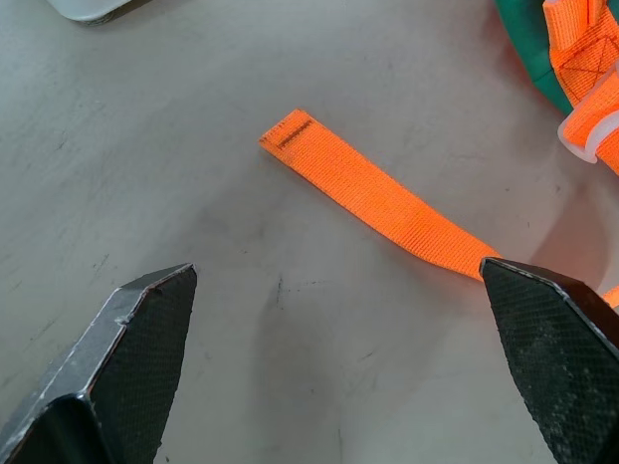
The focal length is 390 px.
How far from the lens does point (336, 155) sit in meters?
0.144

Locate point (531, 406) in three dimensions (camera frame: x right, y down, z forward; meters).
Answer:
(0.045, 0.035, 0.079)

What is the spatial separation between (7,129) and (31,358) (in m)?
0.092

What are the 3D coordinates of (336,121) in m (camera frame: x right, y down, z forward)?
(0.010, -0.042, 0.151)

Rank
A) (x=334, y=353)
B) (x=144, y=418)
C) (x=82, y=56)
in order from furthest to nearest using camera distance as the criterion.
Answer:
(x=82, y=56) > (x=334, y=353) > (x=144, y=418)

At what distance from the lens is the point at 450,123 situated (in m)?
0.154

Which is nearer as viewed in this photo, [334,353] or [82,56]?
[334,353]

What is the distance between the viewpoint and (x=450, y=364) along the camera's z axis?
0.373ft

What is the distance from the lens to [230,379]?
0.110m

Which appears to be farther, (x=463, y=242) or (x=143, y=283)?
(x=463, y=242)

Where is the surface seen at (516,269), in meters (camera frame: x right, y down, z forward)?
(0.045, 0.008, 0.086)

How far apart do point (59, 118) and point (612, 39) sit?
0.208m

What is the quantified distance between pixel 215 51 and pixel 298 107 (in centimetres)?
4.8

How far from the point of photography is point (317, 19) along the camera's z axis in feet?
0.582

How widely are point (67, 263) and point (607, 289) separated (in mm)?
175

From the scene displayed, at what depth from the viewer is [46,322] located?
0.115m

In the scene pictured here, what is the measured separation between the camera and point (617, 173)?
136 mm

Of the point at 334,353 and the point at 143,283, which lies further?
the point at 334,353

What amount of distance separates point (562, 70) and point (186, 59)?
0.491 feet

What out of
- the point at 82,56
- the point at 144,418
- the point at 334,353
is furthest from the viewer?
the point at 82,56

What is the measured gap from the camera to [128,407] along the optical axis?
2.52 inches

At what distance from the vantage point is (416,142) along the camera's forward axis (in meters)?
0.149

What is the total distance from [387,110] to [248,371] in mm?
110
